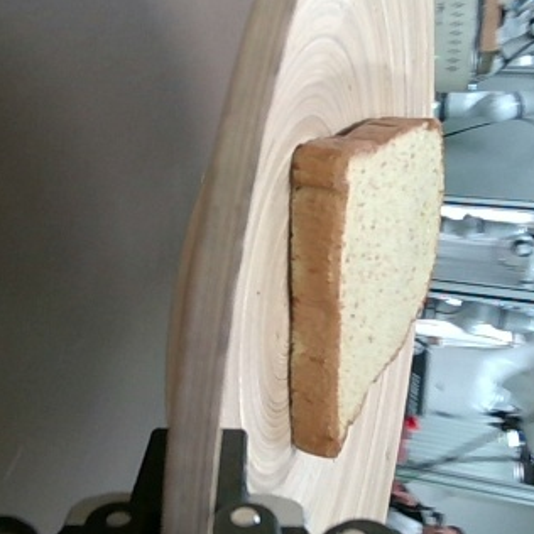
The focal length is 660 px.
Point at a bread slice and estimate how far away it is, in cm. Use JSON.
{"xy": [365, 195], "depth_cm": 20.7}
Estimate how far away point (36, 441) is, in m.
0.254
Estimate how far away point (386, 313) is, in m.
0.242
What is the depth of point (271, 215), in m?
0.185
